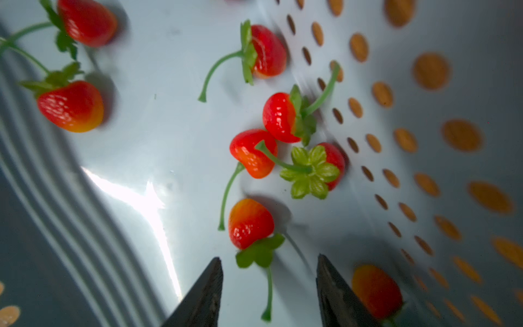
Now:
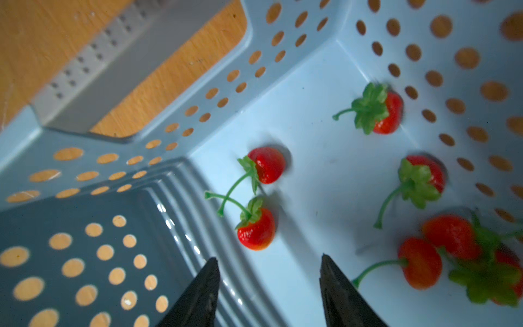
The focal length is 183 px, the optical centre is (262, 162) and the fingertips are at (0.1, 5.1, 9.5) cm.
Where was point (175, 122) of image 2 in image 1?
out of view
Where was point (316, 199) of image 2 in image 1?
[155, 78]
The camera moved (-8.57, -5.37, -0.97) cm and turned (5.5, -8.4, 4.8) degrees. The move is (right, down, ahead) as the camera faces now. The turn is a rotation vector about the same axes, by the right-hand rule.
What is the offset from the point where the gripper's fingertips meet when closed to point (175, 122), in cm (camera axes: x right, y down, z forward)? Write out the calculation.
Same point in image 1: out of view, so can't triangulate
Depth ≈ 9.9 cm
Right of the camera ≈ -4.7 cm
Down from the camera ≈ -2.0 cm
From the fingertips = (right, down, depth) - fingertips = (-4.7, -2.0, 9.9) - (0.1, 5.1, 9.5) = (-4.8, -7.1, 0.4) cm
Between the fingers? no
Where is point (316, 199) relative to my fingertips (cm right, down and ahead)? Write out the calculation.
Same point in image 1: (155, 78)
Lens distortion: small
With the camera's turn undone = (155, 78) rotated by (-5.5, 8.4, -4.8) degrees = (186, 111)
Shift in x = 186 - 316 = -130 px
Pixels from centre = 186 - 262 = -76 px
Depth = (focal length × move right - pixels from centre × move ahead) / shift = (183 × (-8.57) - (-76) × (-0.97)) / (-130) = (-1568.31 - 73.72) / (-130) = -1642.03 / (-130) = 12.6 cm
Right of the camera ≈ 3.7 cm
Down from the camera ≈ 2.3 cm
From the fingertips = (right, down, depth) - fingertips = (3.7, 2.3, 12.6) - (0.1, 5.1, 9.5) = (3.6, -2.8, 3.1) cm
Between the fingers? no
